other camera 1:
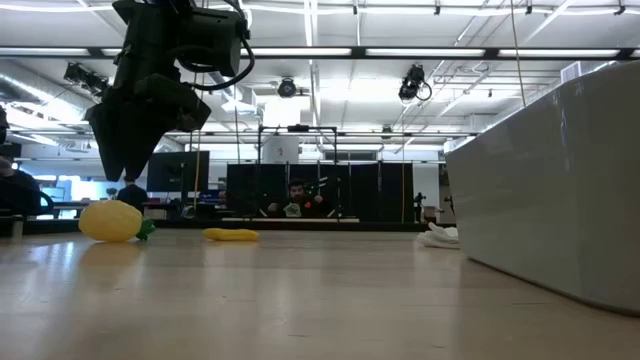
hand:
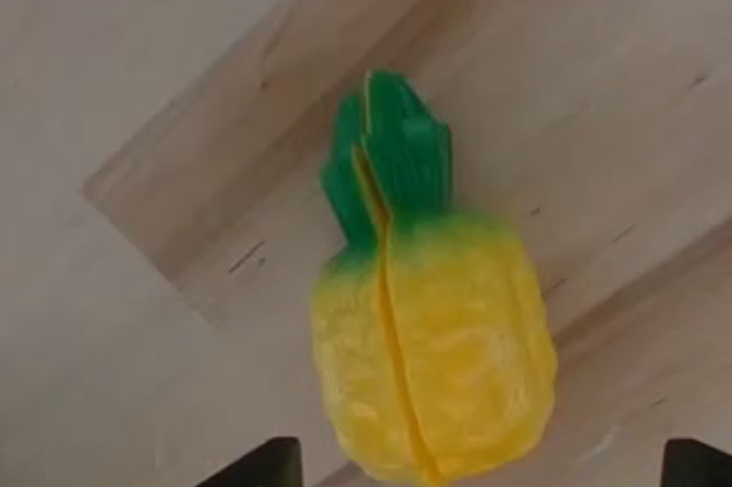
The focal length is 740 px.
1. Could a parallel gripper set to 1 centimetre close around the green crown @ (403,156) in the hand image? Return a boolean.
false
